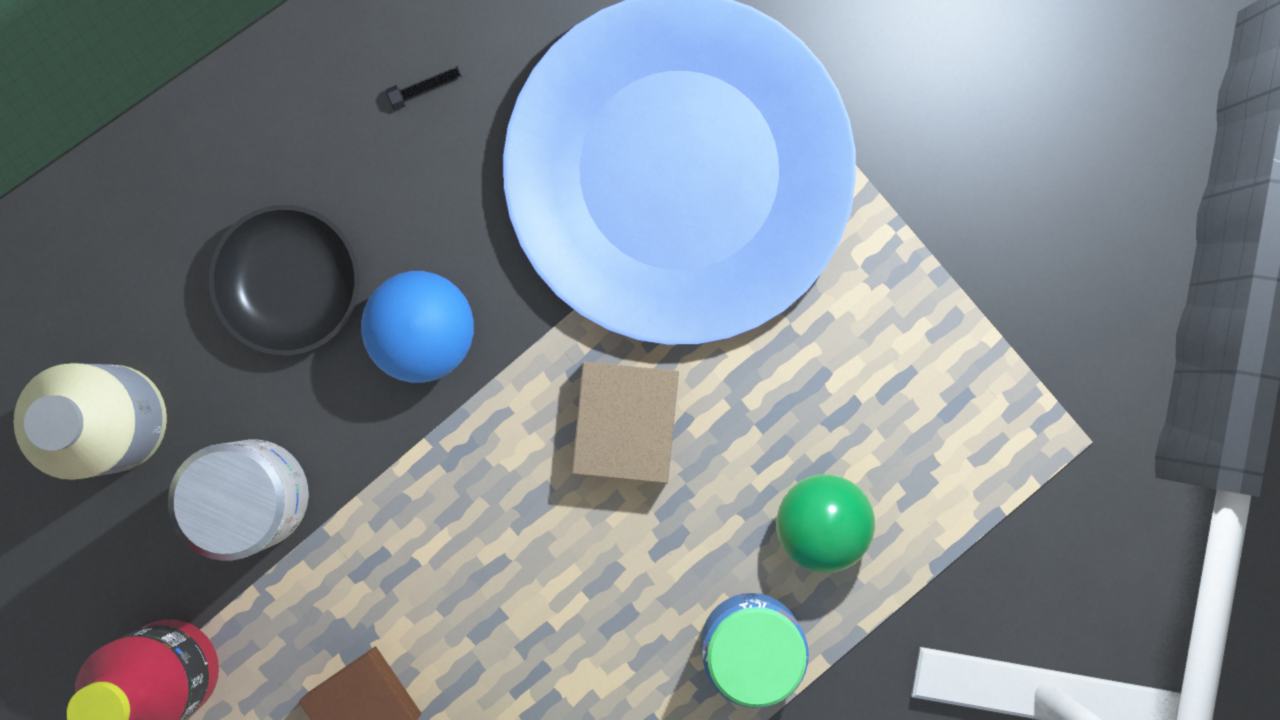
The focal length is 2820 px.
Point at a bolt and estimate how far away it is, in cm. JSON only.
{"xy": [418, 88], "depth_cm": 170.6}
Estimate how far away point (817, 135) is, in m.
1.70
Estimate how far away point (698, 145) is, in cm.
170.8
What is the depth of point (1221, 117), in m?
1.40
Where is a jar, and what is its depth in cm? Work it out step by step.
Position in the image: (754, 650)
Opposite edges: (728, 599), (779, 701)
Apparent span = √((779 − 728)² + (701 − 599)²) = 114 px
Real span ≈ 6.9 cm
Depth = focal length × real span / apparent span = 2820 × 6.9 / 114 = 170.7 cm
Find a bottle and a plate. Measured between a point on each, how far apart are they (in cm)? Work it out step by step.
Bottle: pixel (89, 420), depth ≈ 156.0 cm
Plate: pixel (679, 169), depth ≈ 170.7 cm
Gap across the image ≈ 36.0 cm
Depth gap = 170.7 − 156.0 = 14.7 cm
Total distance = √(gap across the image² + depth gap²) = √(36.0² + 14.7²) = 38.9 cm
